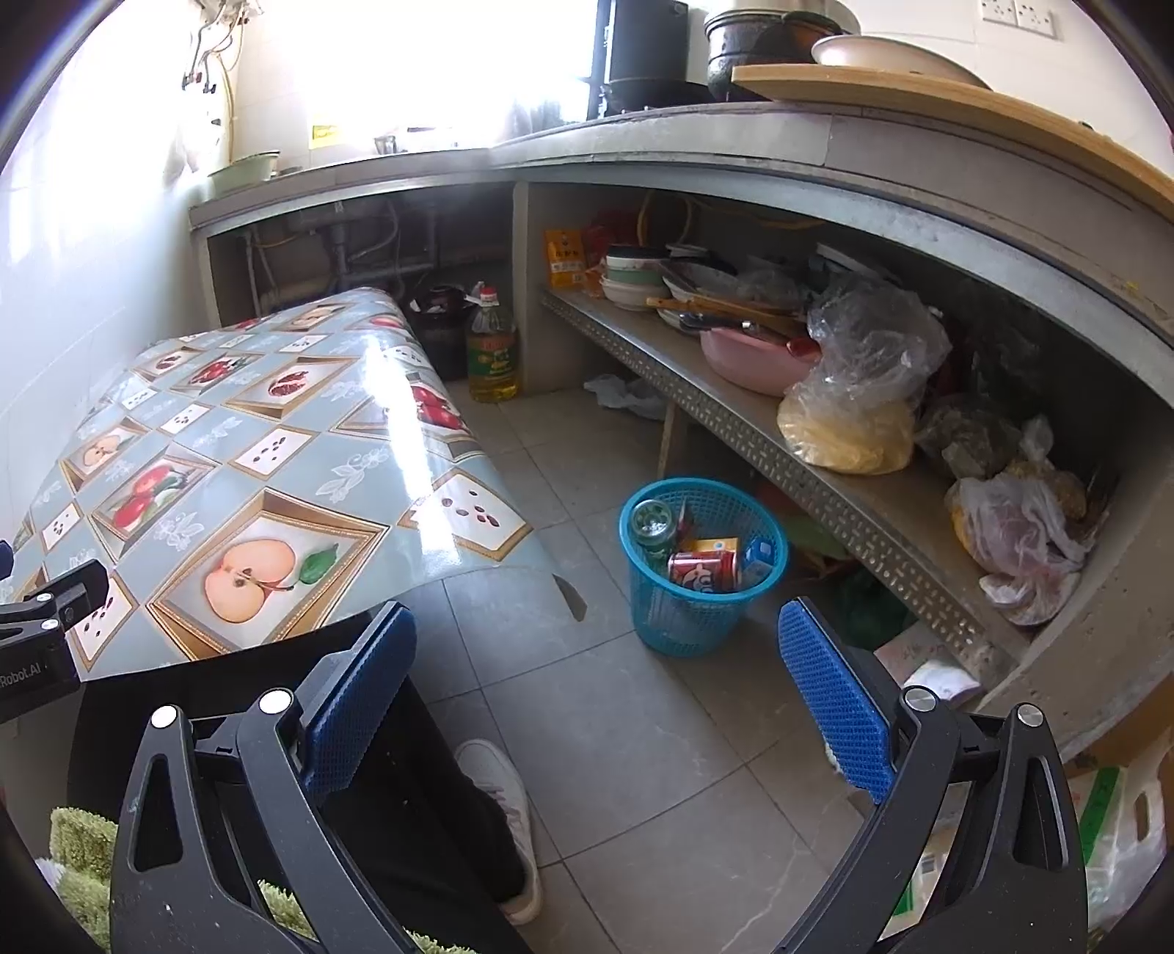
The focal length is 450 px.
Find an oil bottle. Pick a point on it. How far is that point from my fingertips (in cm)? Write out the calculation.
Where the fingertips would meet: at (603, 606), depth ~ 12.9 cm
Oil bottle: at (491, 336), depth ~ 120.7 cm
Forward = object depth - fingertip depth = 120.7 - 12.9 = 107.8 cm
Right of the fingertips ~ -30.8 cm
Down from the fingertips ~ -45.1 cm
Total distance = sqrt(forward**2 + right**2 + down**2) = sqrt(107.8**2 + (-30.8)**2 + (-45.1)**2) = 120.8 cm
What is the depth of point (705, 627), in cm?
61.4
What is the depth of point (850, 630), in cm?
71.6
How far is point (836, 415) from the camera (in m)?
0.490
